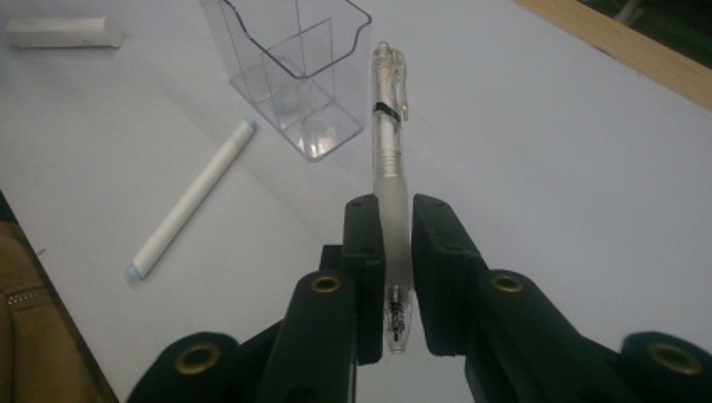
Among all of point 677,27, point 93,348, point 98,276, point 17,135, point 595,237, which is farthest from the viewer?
point 677,27

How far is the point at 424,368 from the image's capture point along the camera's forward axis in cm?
22.2

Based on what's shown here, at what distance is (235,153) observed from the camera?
29.1 centimetres

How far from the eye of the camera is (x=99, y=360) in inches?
8.52

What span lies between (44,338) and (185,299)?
0.282 ft

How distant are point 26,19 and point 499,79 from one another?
448 mm

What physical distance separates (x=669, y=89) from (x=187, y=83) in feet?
1.515

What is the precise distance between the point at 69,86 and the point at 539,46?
457 mm

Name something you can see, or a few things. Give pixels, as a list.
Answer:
- organiser [294, 68]

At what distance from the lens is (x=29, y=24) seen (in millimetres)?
336

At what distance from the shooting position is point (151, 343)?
222mm

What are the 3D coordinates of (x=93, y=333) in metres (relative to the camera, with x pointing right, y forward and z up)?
(-0.162, 0.224, -0.082)

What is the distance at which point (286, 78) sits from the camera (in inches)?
8.85

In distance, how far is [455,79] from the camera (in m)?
0.349

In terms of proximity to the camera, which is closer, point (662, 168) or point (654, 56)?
point (662, 168)

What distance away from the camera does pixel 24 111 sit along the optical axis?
0.310 metres

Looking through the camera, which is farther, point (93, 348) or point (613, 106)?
point (613, 106)

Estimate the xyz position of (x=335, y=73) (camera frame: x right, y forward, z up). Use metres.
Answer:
(-0.013, 0.232, 0.082)
